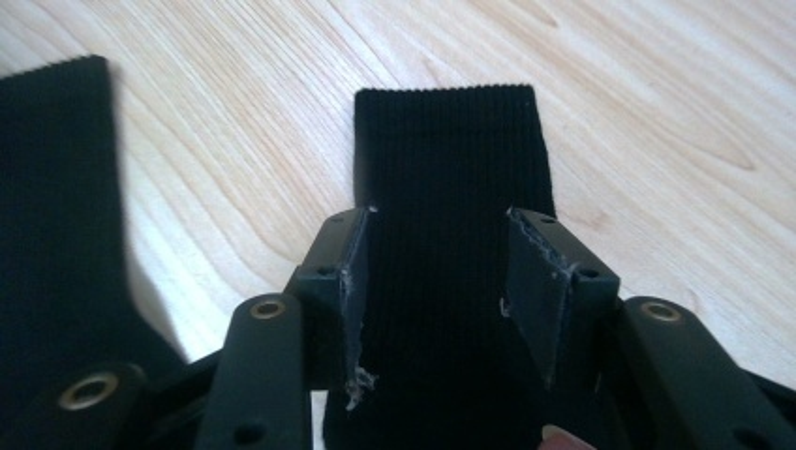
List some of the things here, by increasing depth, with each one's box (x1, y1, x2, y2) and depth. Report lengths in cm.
black sock: [0, 56, 182, 433]; 13.6 cm
black sock: [325, 86, 554, 450]; 15.6 cm

